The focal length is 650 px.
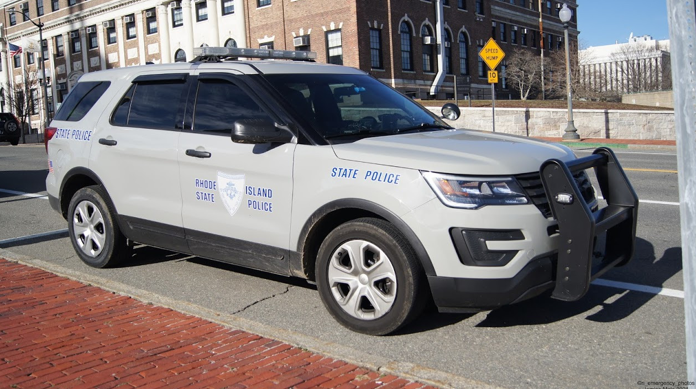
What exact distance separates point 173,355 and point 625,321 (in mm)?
2987

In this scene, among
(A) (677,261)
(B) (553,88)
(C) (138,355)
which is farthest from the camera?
(B) (553,88)

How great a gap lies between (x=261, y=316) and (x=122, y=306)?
1.09m

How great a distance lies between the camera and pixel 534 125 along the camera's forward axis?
25.9 m

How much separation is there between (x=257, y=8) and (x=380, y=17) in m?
7.49

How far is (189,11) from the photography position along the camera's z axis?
41081 millimetres

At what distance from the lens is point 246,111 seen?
201 inches

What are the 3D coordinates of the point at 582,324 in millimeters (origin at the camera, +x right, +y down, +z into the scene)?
(1598, 885, 4412)

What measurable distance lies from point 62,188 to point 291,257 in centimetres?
320

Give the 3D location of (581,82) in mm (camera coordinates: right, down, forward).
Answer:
(13745, -6595, 38252)

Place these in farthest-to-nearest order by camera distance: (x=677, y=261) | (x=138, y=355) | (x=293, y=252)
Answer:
(x=677, y=261)
(x=293, y=252)
(x=138, y=355)

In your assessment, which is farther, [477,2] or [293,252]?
[477,2]

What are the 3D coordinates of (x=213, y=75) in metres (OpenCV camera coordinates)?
(-1.11, -0.99, 5.40)

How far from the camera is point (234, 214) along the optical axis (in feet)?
16.6

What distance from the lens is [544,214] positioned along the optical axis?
3967 millimetres

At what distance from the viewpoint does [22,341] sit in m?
4.27

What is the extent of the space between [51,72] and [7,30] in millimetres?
10539

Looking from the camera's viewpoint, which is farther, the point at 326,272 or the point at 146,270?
the point at 146,270

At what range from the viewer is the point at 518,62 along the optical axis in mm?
43825

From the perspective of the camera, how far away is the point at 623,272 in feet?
18.4

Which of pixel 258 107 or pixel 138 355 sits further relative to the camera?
pixel 258 107

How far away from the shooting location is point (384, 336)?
4295mm

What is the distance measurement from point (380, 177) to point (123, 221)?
2.96 metres
